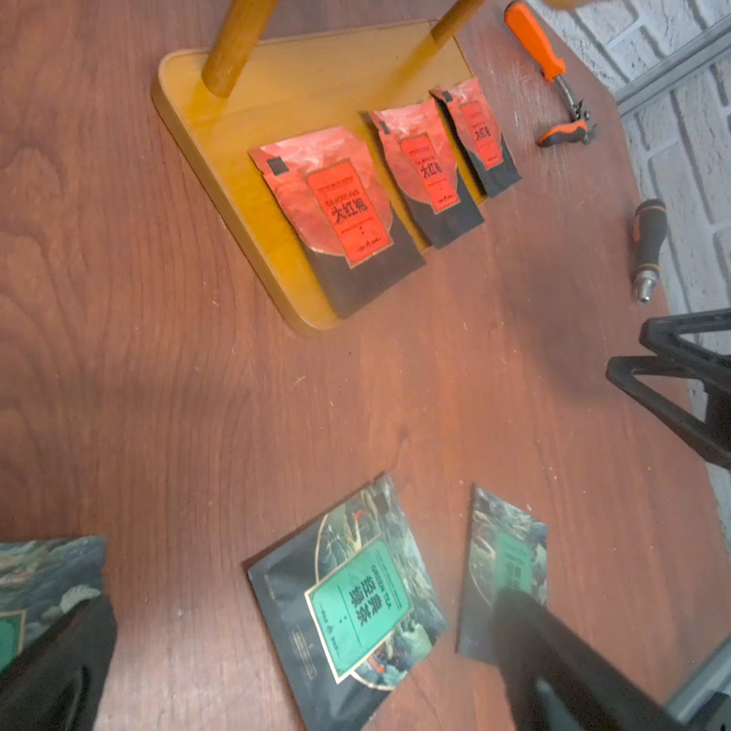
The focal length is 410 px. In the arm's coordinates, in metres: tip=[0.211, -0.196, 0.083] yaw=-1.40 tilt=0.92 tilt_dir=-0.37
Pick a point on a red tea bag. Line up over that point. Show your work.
Red tea bag: pixel (317, 169)
Where the gripper would land: (194, 567)
Offset right in the picture ≈ 0.047 m
Offset up in the picture ≈ 0.182 m
Picture right, in the arm's axes = (cos(yaw), sin(yaw)) = (cos(-1.40), sin(-1.40)) = (0.170, -0.985)
Picture up, in the arm's axes = (-sin(yaw), cos(yaw)) = (0.985, 0.170)
Move = offset right * picture right + offset up * picture up = 0.047 * (0.170, -0.985) + 0.182 * (0.985, 0.170) = (0.187, -0.015) m
Goal = tip + move = (0.211, -0.196) + (0.187, -0.015) = (0.398, -0.211) m
Length of the move = sqrt(0.187^2 + (-0.015)^2) = 0.188 m
Lined up before the move (within 0.02 m)? 0.188 >= 0.02, so no
